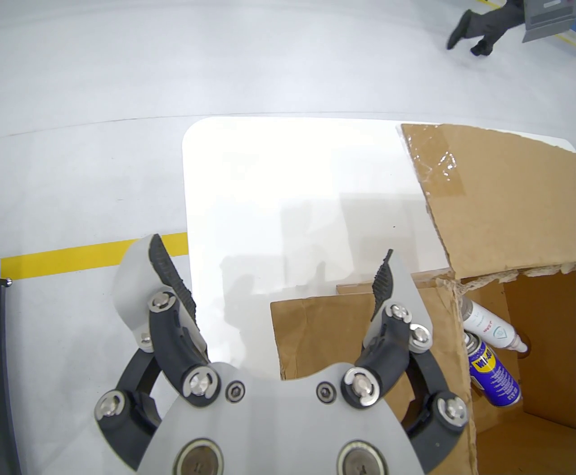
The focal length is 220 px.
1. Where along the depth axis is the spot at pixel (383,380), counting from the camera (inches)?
The z-distance from the camera to the spot at pixel (383,380) is 2.5 inches.
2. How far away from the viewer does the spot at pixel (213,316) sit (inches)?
The z-distance from the camera to the spot at pixel (213,316) is 9.5 inches.
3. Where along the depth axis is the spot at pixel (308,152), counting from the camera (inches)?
From where the picture was taken, the spot at pixel (308,152) is about 12.5 inches away.
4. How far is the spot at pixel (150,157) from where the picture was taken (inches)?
From where the picture was taken, the spot at pixel (150,157) is about 36.8 inches away.
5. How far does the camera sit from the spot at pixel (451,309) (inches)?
The spot at pixel (451,309) appears at a camera distance of 4.8 inches.
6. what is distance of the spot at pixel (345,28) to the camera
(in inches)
Relative to the camera, the spot at pixel (345,28) sits at a depth of 54.1 inches.
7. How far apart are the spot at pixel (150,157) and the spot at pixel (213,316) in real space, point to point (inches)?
The estimated distance from the spot at pixel (213,316) to the spot at pixel (150,157) is 38.1 inches.
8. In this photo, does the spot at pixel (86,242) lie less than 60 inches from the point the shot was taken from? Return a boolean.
true
